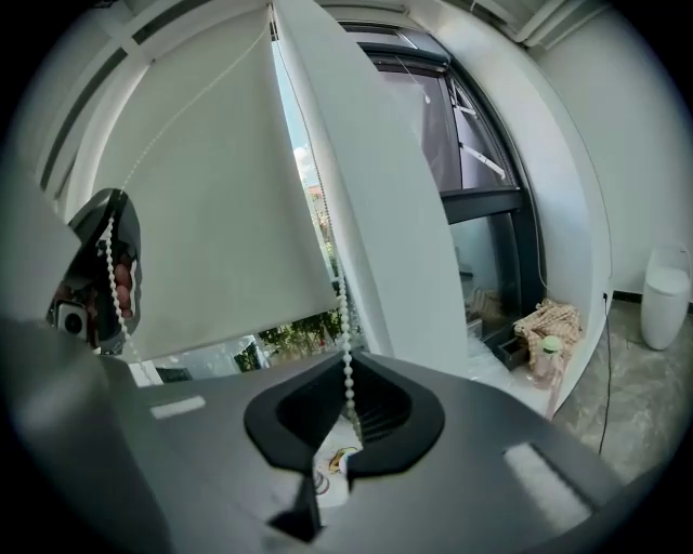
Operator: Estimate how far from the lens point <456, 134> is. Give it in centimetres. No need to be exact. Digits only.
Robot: 67
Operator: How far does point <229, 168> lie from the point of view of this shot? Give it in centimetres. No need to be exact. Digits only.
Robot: 25
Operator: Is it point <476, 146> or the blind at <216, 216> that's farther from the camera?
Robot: point <476, 146>
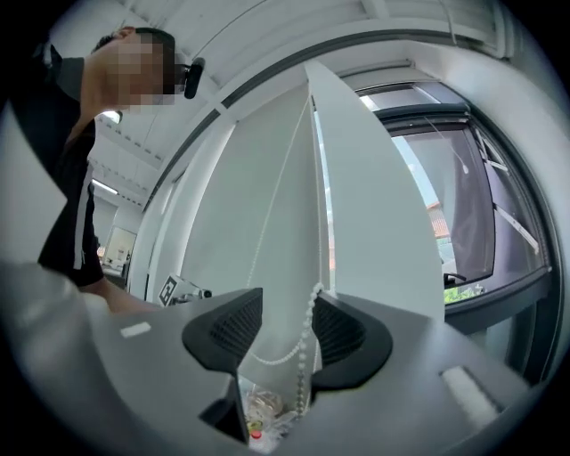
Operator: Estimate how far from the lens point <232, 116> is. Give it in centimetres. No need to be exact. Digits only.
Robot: 103
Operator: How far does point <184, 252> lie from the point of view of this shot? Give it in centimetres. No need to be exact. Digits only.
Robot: 62
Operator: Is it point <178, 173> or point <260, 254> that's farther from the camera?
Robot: point <178, 173>
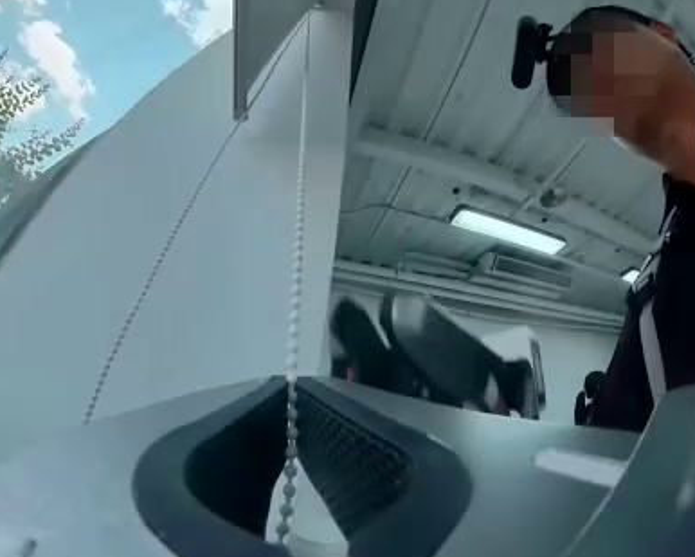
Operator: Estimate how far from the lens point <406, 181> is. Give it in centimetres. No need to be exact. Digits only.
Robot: 206
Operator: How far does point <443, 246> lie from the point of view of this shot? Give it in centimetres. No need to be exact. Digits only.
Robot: 272
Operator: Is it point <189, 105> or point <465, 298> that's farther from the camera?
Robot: point <465, 298>
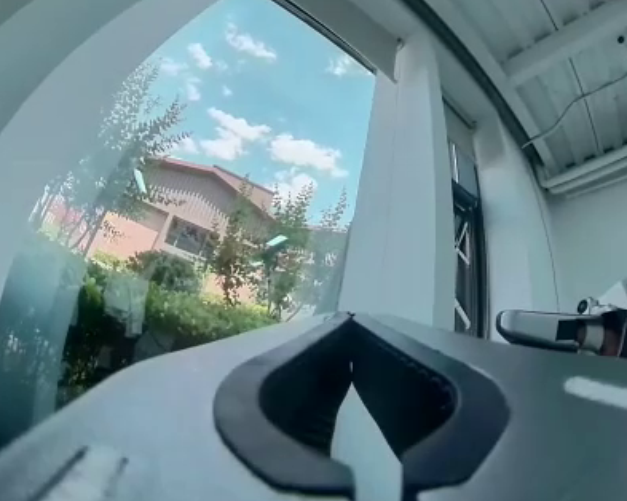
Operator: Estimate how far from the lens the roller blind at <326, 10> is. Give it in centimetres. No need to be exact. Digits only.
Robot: 69
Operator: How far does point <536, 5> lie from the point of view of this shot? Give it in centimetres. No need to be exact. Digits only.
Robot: 58
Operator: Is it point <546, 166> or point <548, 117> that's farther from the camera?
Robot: point <546, 166>
